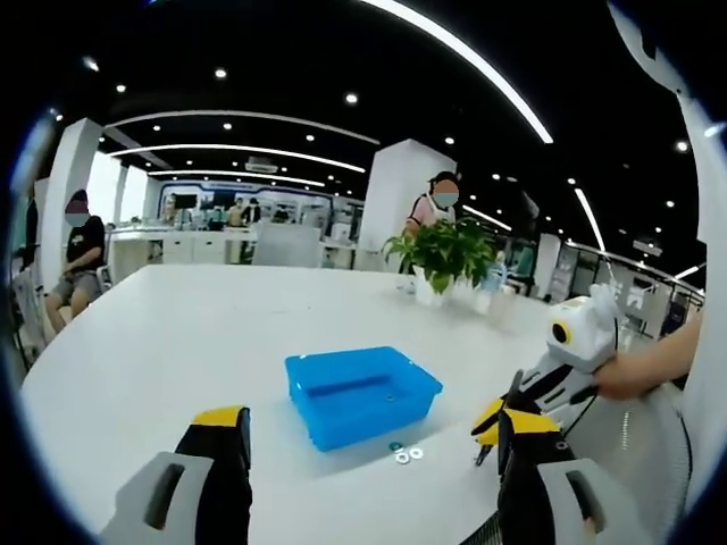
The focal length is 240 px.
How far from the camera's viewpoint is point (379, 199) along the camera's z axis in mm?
3364

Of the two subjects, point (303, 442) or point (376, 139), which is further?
point (376, 139)

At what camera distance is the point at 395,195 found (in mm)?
3050

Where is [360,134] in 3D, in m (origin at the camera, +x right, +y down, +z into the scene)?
(-0.255, -2.594, 3.212)

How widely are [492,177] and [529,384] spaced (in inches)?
170.37

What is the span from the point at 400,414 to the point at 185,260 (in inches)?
105.06

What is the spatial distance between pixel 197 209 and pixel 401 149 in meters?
4.25

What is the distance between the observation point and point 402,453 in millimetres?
223

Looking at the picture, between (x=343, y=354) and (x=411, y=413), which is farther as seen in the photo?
(x=343, y=354)

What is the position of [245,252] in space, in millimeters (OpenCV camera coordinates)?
(-1874, -625, 3041)

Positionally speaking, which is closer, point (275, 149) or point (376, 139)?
point (376, 139)

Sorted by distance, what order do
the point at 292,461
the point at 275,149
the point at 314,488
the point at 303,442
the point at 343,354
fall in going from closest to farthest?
the point at 314,488 < the point at 292,461 < the point at 303,442 < the point at 343,354 < the point at 275,149

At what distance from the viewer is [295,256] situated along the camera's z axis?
1.67 m

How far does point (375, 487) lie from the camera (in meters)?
0.17

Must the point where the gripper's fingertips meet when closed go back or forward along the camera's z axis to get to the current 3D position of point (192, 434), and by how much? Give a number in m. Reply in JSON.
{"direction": "back", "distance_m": 0.055}

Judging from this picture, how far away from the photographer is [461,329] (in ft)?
2.16

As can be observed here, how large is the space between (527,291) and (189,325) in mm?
2332

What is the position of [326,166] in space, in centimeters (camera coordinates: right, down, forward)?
(-106.2, -276.3, 449.2)

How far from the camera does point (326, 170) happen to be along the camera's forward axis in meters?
4.53

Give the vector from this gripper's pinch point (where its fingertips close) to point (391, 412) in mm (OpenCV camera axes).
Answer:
(13, 68, 123)

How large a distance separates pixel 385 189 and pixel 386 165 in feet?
1.40

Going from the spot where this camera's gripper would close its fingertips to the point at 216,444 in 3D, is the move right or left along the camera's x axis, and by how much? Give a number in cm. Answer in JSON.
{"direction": "left", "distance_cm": 6.0}

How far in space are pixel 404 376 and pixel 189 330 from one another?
0.41 m

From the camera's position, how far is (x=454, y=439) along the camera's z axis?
0.819 feet

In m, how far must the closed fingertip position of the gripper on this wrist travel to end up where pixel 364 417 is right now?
0.12

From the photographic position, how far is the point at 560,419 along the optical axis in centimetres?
15.5

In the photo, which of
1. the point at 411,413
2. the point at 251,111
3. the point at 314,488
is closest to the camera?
the point at 314,488
